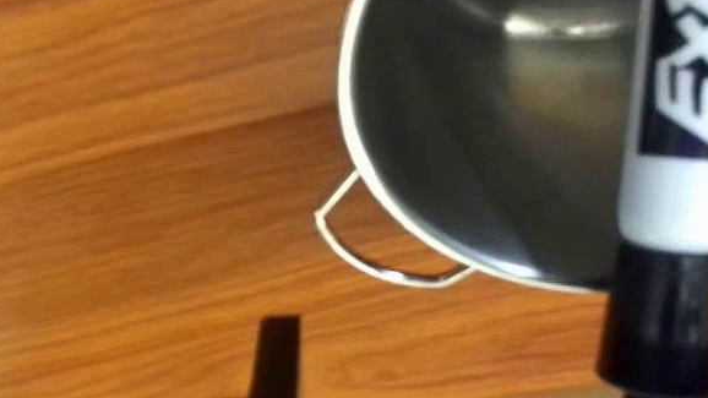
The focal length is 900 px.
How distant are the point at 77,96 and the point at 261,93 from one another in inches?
1.75

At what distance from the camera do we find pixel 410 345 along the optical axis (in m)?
0.289

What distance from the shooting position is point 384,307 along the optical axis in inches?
10.79

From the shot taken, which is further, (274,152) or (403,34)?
(274,152)

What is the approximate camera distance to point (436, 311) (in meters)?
0.275

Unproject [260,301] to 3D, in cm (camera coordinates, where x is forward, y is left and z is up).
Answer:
(27.4, 2.9, -3.2)

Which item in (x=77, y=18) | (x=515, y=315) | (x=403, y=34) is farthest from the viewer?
(x=515, y=315)

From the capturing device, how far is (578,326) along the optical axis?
0.277 metres

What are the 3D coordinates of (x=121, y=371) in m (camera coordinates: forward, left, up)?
(0.306, 0.080, -0.060)

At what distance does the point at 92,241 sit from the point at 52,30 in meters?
0.074

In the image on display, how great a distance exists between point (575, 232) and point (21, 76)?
0.441 ft

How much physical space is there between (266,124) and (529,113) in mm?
73

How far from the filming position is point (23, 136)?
0.746 feet

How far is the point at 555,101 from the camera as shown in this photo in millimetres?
175

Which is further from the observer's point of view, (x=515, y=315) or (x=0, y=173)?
(x=515, y=315)

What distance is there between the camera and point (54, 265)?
0.265 metres

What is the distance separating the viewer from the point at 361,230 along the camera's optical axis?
0.249 meters

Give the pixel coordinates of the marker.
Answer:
[701, 43]
